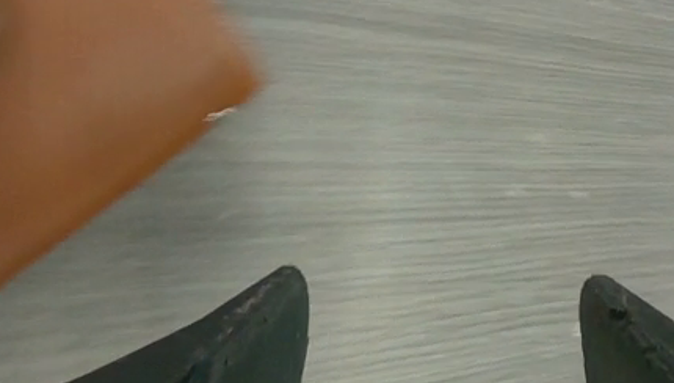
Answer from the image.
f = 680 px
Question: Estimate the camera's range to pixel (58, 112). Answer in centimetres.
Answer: About 17.0 cm

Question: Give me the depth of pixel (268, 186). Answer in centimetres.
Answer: About 21.2 cm

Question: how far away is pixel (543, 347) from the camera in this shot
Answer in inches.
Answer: About 10.4 in

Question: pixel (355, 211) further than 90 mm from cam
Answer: Yes

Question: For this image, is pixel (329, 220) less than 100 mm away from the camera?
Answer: No

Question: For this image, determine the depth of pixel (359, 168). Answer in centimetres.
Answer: About 22.4 cm

